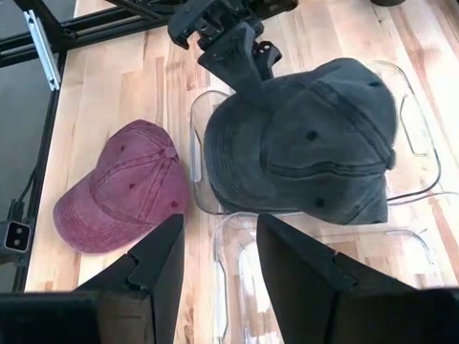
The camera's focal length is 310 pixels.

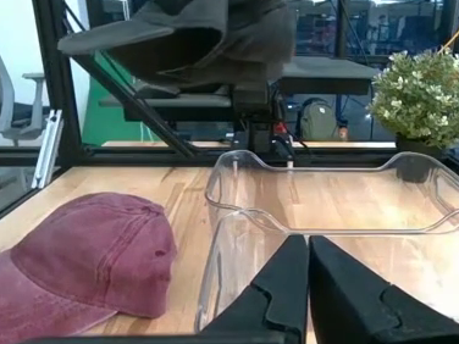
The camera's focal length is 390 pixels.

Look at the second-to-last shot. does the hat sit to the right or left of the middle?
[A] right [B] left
B

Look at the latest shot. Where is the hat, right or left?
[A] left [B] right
A

